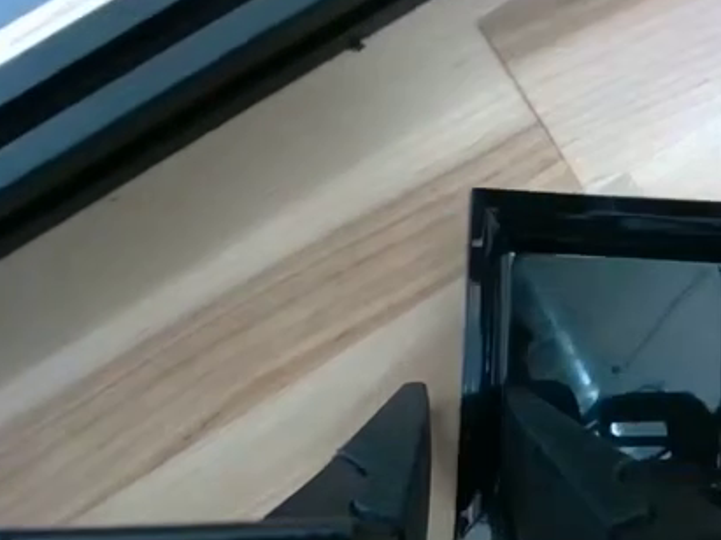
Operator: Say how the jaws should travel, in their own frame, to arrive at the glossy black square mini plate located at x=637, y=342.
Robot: 3.1 cm to the right; 1.3 cm up; 0.2 cm forward
